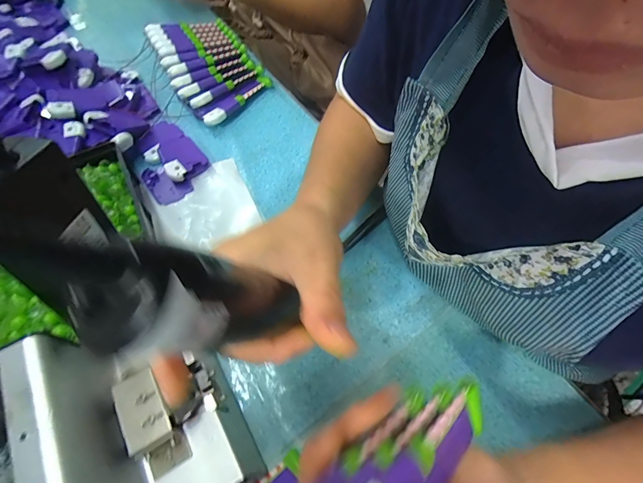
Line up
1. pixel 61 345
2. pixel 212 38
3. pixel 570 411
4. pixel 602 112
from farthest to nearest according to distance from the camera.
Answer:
pixel 212 38
pixel 570 411
pixel 61 345
pixel 602 112

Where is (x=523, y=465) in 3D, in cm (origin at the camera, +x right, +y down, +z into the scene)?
(12.4, 13.7, 21.3)

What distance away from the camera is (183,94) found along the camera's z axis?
48.7 centimetres

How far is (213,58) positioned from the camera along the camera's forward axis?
513mm

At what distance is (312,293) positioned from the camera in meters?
0.167

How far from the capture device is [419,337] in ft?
1.085

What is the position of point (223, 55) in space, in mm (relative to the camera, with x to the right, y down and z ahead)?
(-145, -274, 514)

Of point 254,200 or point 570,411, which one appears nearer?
point 570,411

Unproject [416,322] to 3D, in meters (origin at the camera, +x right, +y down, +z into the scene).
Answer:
(0.092, 0.079, 0.338)

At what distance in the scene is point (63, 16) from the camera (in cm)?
69.4

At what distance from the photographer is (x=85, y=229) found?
0.197 metres

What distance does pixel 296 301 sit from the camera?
0.614 feet

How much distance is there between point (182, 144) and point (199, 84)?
0.327ft

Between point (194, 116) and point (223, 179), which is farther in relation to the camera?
point (194, 116)

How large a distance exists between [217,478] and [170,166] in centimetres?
34.2

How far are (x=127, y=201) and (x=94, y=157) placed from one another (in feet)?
0.272

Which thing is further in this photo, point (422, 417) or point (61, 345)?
point (61, 345)

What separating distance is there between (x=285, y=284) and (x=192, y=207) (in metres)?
0.277

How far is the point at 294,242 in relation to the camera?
19.5 cm

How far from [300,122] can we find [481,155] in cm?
31.5

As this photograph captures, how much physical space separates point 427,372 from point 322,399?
0.098 meters

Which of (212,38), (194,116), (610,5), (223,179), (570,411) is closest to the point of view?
(610,5)

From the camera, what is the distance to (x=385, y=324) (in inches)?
13.31
